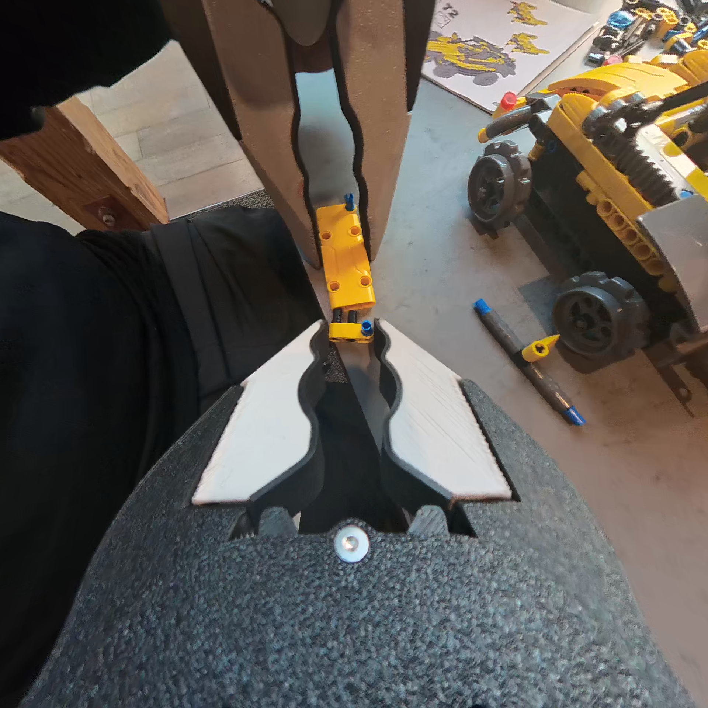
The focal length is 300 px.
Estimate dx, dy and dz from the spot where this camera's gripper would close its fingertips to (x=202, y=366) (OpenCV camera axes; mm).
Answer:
(-119, 24, 81)

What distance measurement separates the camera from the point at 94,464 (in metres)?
0.165

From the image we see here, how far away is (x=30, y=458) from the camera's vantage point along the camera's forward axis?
5.64 inches

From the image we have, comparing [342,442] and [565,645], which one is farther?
[342,442]

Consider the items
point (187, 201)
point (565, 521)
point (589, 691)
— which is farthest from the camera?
point (187, 201)

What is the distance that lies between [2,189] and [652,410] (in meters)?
1.859

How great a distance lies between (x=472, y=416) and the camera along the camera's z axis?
0.273 ft

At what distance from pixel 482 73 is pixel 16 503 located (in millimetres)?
367

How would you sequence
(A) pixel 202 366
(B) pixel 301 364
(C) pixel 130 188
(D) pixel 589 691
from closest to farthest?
1. (D) pixel 589 691
2. (B) pixel 301 364
3. (A) pixel 202 366
4. (C) pixel 130 188

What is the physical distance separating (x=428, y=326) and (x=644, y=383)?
0.103m

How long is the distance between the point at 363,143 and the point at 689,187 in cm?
12.2

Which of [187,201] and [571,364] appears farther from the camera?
[187,201]

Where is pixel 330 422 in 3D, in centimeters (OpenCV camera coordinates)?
(-1.2, 3.4, 14.8)

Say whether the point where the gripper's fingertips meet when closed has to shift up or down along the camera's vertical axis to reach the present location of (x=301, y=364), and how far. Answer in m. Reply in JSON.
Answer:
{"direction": "down", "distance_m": 0.018}

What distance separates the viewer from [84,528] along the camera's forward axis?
162mm

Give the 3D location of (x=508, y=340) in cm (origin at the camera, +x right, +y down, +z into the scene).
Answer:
(7.5, -0.6, 14.4)

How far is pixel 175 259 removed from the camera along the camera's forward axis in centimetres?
27.2

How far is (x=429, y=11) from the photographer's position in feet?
0.350

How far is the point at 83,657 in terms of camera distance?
0.042 m

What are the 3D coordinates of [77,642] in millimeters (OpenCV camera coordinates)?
(-41, 42, 44)

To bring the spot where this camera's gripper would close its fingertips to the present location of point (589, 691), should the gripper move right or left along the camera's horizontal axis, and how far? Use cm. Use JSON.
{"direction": "right", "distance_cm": 3.0}

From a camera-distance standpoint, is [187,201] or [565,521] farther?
[187,201]

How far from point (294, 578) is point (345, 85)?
0.510 ft

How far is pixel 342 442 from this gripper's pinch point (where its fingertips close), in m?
0.058

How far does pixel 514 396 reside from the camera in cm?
14.2

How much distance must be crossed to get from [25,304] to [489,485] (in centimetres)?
23.6

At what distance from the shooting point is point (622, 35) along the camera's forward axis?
8.24 inches
